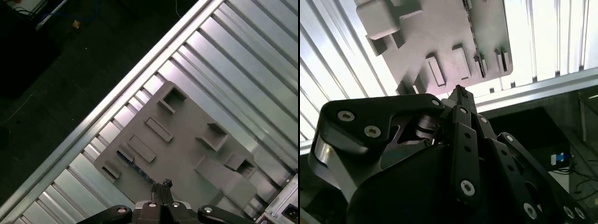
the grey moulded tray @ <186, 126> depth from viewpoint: 13.2 in
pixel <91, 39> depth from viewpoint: 47.6 in
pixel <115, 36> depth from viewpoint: 47.7 in
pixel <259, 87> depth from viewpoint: 13.8 in
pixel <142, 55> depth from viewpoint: 47.3 in
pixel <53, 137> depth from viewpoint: 45.8 in
